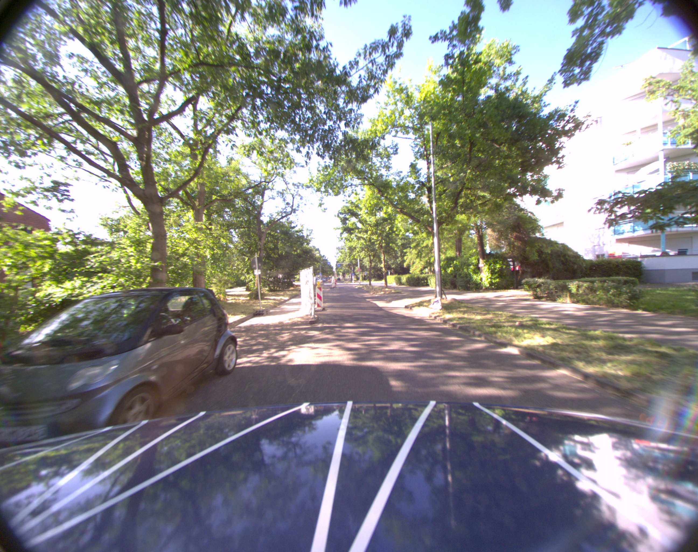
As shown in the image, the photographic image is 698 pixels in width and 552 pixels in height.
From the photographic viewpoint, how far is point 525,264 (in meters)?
17.0

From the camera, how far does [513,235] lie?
16.8 metres

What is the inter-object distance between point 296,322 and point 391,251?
1245 inches

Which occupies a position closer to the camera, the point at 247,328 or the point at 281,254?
the point at 247,328

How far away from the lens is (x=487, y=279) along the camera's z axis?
17.2 metres

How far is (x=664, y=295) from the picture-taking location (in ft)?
35.6

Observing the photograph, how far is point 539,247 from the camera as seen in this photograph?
16573mm

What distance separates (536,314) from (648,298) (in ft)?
19.0

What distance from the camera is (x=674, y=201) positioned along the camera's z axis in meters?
7.41

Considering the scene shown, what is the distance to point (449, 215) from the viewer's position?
10.5 metres

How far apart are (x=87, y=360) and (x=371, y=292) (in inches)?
950

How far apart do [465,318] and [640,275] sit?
17640 mm

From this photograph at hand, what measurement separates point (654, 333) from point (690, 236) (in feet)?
67.2

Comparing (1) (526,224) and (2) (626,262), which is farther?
(2) (626,262)

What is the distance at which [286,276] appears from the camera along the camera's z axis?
3290cm

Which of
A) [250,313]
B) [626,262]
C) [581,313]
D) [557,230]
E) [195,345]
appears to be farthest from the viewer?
[557,230]

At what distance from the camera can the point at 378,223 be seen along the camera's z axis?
859 inches

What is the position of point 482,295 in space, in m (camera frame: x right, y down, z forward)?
(8.90, 1.09, 16.53)

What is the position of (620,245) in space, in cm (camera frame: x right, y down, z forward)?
(2179, -269, 1975)

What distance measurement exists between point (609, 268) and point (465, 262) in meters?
8.98

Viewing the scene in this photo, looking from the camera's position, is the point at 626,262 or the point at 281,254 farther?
the point at 281,254

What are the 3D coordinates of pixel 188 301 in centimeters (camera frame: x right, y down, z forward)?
(-238, 33, 361)

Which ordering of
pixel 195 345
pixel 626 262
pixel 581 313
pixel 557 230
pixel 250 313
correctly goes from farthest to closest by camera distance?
1. pixel 557 230
2. pixel 626 262
3. pixel 250 313
4. pixel 581 313
5. pixel 195 345
